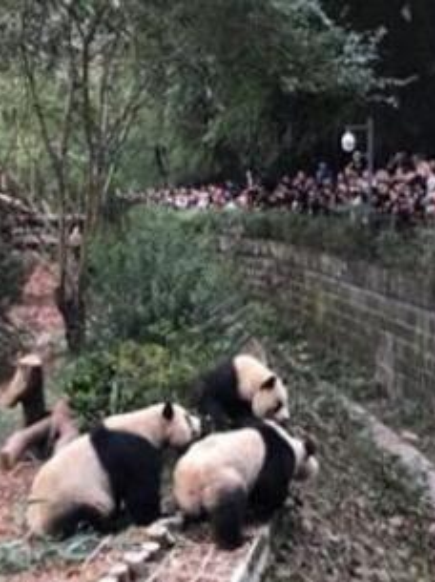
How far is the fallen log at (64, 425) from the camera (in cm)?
946.1
